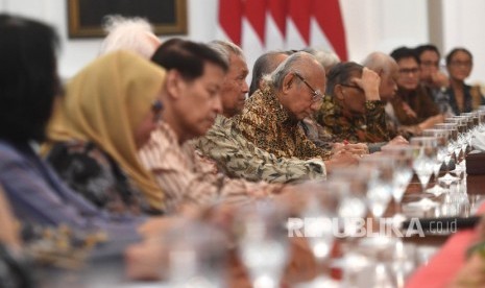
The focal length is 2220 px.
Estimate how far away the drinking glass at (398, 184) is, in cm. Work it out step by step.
Edge pixels: (396, 145), (400, 212)
True size: about 19.3 cm
Size in pixels = sqrt((400 - 396)^2 + (212 - 145)^2) = 67 px
Depth = focal length * true size / size in pixels = 2220 * 19.3 / 67 = 639.5 cm
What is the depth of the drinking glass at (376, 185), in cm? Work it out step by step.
Edge pixels: (371, 154), (382, 216)
True size: about 16.1 cm
Size in pixels = sqrt((382 - 371)^2 + (216 - 154)^2) = 63 px
Depth = focal length * true size / size in pixels = 2220 * 16.1 / 63 = 567.3 cm
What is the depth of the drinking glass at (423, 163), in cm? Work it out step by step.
Edge pixels: (422, 136), (425, 189)
True size: about 17.1 cm
Size in pixels = sqrt((425 - 422)^2 + (189 - 136)^2) = 53 px
Depth = focal length * true size / size in pixels = 2220 * 17.1 / 53 = 716.3 cm
